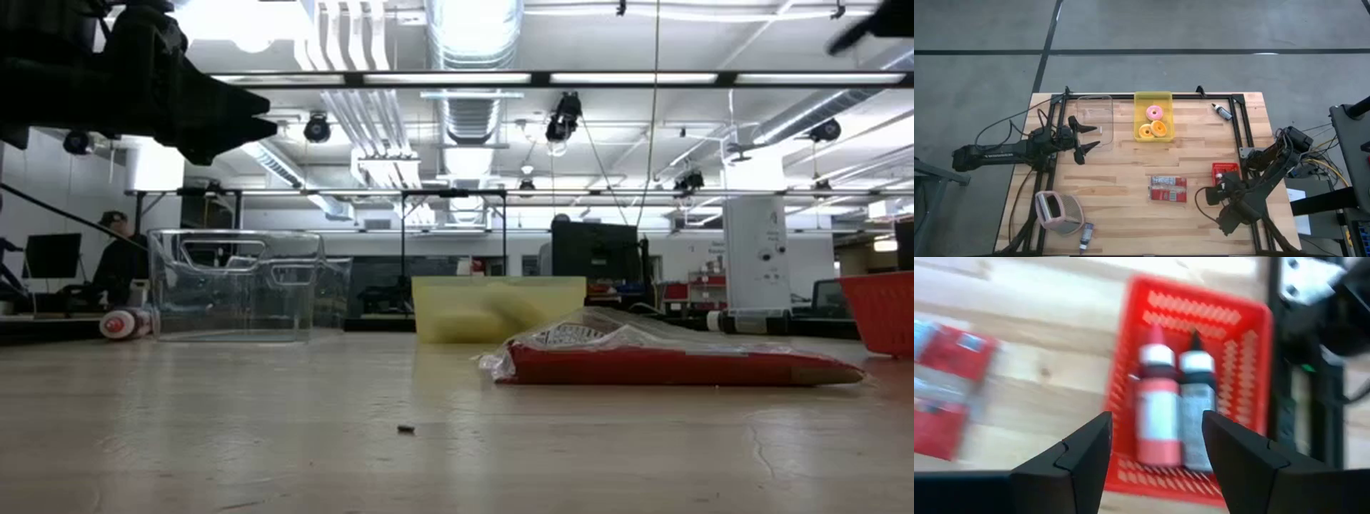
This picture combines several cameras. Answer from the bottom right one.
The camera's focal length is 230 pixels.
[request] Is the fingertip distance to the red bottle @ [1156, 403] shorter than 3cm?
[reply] no
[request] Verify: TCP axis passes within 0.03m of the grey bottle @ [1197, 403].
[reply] no
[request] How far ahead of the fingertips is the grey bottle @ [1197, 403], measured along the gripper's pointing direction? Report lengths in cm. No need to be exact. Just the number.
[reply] 7
